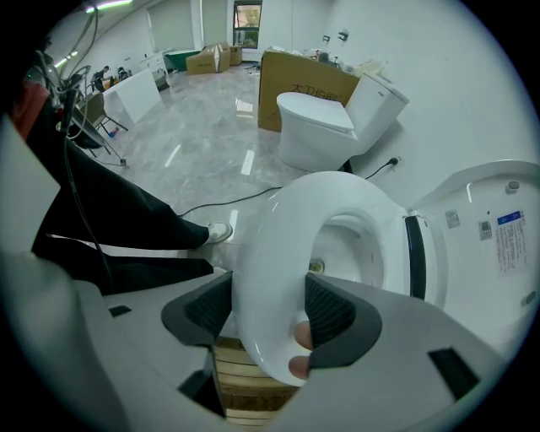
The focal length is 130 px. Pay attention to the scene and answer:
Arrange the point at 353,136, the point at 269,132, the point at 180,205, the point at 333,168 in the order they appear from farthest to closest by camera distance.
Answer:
the point at 269,132, the point at 333,168, the point at 180,205, the point at 353,136

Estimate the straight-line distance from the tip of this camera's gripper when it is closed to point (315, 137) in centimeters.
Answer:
72.8

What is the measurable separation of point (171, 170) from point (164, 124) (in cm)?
76.3

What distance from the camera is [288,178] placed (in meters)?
0.857

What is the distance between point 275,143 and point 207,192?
0.661m

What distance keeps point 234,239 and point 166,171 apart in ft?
2.373

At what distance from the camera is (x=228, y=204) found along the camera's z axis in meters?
0.733

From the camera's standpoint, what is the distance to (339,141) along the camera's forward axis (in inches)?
23.29

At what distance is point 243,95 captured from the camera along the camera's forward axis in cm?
128.8

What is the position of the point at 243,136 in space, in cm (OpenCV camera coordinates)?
(-21.6, -64.3, 96.5)

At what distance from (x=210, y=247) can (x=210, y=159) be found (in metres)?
0.622

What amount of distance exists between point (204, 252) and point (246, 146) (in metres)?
0.811

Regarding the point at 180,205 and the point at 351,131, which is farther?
the point at 180,205

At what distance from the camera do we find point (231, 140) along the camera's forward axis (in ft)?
3.056

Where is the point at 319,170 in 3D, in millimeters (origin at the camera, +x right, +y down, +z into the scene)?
(364, -311, 865)

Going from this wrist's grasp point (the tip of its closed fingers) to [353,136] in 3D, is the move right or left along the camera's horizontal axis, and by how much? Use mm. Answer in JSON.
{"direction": "right", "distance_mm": 463}

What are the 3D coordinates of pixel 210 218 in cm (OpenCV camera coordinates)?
(-33.6, 3.5, 69.1)

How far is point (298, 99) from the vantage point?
1.903ft

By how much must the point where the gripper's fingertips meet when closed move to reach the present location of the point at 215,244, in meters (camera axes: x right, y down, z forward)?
(-0.281, 0.116, 0.539)

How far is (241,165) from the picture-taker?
847 mm

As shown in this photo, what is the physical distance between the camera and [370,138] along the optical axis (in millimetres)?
516

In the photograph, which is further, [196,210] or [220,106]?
[220,106]

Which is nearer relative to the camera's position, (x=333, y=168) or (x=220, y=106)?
(x=333, y=168)

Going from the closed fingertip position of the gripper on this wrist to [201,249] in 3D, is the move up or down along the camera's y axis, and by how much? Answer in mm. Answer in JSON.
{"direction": "down", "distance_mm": 144}

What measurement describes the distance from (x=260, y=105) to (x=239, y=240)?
3.333 feet

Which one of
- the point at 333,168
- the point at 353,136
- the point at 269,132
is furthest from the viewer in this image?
the point at 269,132

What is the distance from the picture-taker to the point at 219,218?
69.9cm
